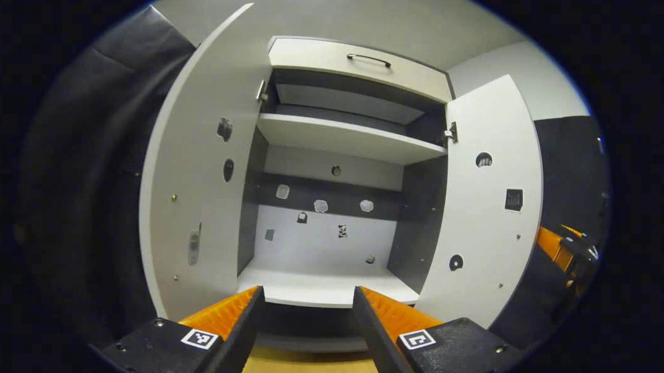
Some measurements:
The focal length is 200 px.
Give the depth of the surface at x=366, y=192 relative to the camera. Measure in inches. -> approximately 26.6 in
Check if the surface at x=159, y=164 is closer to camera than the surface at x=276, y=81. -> yes
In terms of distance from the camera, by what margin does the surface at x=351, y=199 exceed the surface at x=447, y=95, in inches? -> approximately 8.7 in
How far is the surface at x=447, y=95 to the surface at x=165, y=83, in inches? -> approximately 36.4 in
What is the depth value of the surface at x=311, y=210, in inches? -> approximately 25.5 in
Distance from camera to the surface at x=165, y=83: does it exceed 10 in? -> yes
